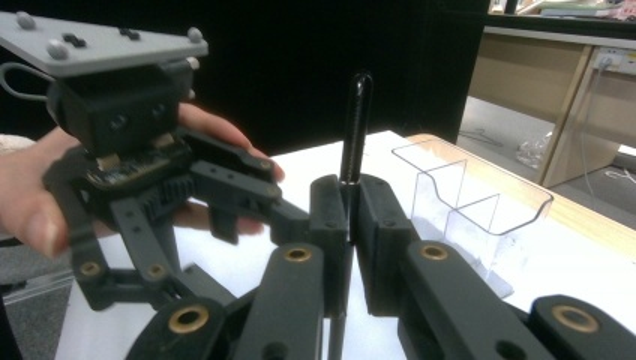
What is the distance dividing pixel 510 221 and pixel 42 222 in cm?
31.2

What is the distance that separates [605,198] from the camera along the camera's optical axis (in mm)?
1550

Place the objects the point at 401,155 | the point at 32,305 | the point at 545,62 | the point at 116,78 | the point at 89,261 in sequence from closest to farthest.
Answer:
the point at 89,261 → the point at 116,78 → the point at 401,155 → the point at 32,305 → the point at 545,62

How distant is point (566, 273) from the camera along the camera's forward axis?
0.307 metres

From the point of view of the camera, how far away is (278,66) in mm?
907

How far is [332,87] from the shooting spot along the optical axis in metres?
1.006

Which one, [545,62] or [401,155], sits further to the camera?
[545,62]

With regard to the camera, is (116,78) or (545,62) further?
(545,62)

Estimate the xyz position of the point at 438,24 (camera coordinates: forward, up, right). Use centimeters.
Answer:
(105.1, 50.2, 39.2)

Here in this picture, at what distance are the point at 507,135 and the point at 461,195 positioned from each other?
2.144 meters

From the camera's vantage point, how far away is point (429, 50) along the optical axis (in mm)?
1082

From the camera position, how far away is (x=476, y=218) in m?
0.283

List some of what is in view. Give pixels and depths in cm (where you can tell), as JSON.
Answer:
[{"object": "rod", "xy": [356, 126]}, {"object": "box", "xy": [482, 204], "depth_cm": 28.1}]

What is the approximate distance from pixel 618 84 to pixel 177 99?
1.656 m

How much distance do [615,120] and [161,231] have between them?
1714 millimetres

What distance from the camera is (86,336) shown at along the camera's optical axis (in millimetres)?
261

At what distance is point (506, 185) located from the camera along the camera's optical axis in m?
0.275

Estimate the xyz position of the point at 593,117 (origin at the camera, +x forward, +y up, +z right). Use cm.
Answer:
(135.6, 26.0, 115.5)
